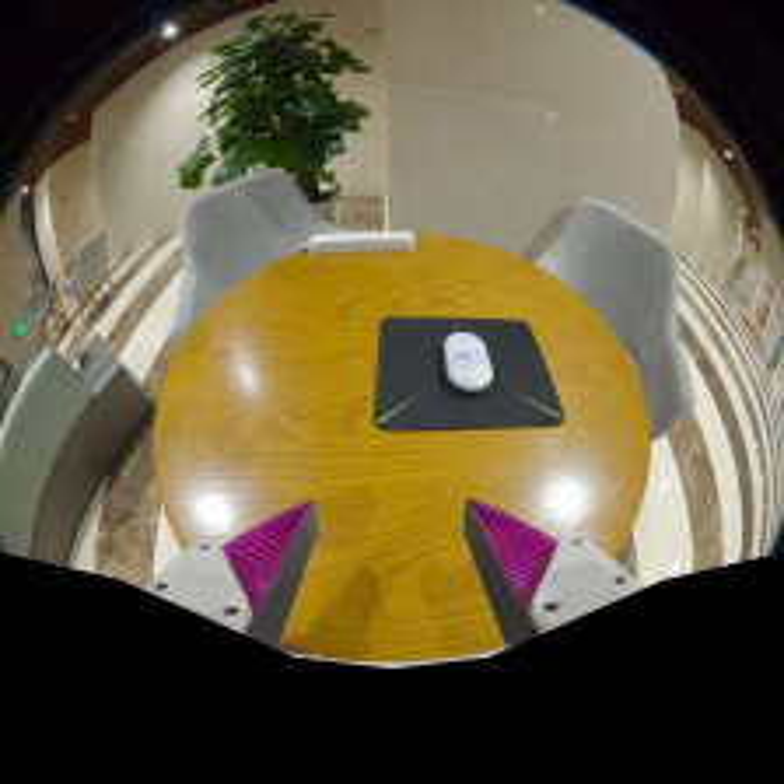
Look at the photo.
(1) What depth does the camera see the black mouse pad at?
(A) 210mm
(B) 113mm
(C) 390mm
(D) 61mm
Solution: C
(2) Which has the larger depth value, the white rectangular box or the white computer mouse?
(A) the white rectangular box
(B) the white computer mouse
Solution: A
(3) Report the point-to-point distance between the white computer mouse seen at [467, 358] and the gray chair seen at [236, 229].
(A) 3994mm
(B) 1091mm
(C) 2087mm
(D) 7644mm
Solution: B
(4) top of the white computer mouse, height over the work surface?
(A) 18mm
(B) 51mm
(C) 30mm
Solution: C
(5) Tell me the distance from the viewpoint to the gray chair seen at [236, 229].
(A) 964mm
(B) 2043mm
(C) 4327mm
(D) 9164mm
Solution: A
